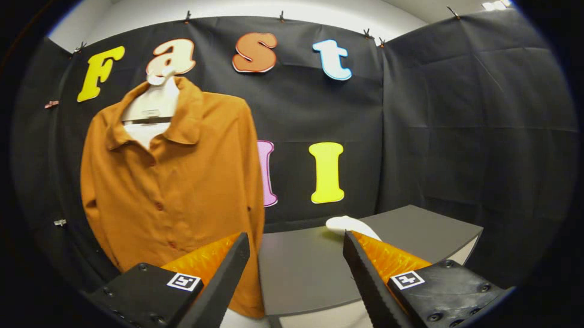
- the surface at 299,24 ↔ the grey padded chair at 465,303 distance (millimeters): no grey padded chair visible
- range to the square black-and-white coded marker at 184,282 (millimeters): 64
